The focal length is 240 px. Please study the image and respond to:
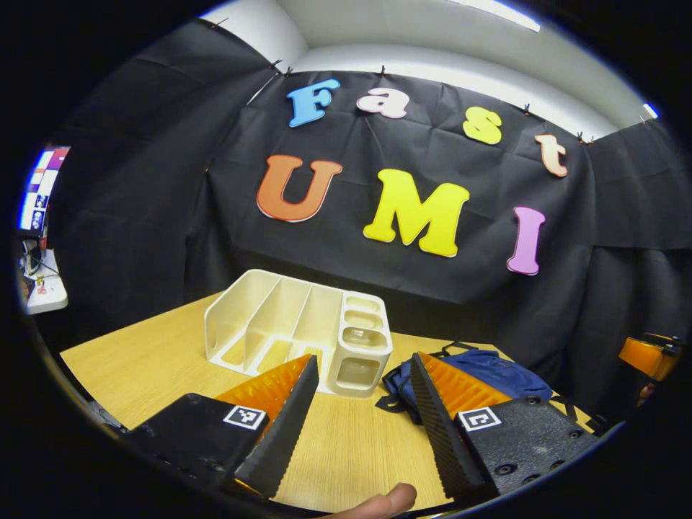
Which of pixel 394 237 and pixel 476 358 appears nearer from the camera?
pixel 476 358

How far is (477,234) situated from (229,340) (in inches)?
33.74

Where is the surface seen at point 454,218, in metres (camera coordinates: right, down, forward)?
(0.381, -0.169, 0.730)

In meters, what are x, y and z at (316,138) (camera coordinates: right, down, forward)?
(-0.129, -0.542, 0.784)

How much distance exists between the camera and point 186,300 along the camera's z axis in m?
0.83

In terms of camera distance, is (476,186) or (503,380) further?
(476,186)

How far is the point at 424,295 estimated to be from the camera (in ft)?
2.46

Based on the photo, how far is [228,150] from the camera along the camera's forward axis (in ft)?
2.59

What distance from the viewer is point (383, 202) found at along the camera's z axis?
2.482 ft

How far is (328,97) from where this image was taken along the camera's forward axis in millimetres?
781

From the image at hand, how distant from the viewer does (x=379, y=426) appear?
0.29m

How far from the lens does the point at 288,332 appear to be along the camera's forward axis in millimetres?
546

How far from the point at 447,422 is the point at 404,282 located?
0.72 metres

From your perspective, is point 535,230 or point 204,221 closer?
point 535,230

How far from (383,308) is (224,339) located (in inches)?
14.47

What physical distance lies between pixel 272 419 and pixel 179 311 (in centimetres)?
62.8

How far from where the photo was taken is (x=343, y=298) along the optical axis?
1.659 feet
